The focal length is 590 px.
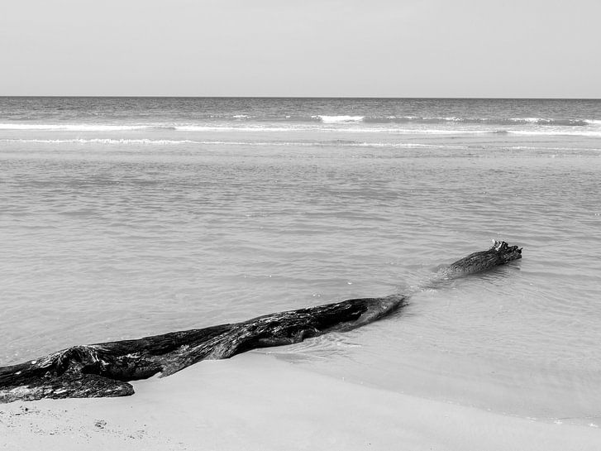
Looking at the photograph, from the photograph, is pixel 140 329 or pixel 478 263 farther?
pixel 478 263

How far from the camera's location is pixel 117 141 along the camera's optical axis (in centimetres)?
2694

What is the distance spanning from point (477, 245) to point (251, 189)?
6044 mm

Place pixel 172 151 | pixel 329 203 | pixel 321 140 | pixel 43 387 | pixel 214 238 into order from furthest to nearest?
pixel 321 140 > pixel 172 151 > pixel 329 203 > pixel 214 238 > pixel 43 387

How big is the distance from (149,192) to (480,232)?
6975 millimetres

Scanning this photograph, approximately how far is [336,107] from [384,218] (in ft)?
210

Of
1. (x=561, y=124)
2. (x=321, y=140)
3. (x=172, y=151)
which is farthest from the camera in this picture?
(x=561, y=124)

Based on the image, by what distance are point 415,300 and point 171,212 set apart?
18.5 ft

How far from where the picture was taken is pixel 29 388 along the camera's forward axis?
12.1ft

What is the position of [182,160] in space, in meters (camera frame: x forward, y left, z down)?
(19.05, 3.84, -2.09)

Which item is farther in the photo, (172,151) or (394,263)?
(172,151)

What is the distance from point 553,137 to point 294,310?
31.3 metres

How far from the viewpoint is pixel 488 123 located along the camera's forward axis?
4692 centimetres

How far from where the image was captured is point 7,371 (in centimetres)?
383

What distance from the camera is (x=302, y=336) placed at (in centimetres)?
506

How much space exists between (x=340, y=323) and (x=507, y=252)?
3.22m

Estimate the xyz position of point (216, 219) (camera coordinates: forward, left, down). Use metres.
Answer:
(9.92, 1.43, -0.10)

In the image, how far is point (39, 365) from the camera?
3913 millimetres

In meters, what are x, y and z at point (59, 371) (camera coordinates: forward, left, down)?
(3.92, 1.62, 0.98)

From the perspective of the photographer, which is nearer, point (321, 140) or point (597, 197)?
point (597, 197)

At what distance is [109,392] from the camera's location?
3745 mm

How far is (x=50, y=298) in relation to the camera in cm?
597

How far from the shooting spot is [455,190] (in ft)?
43.8
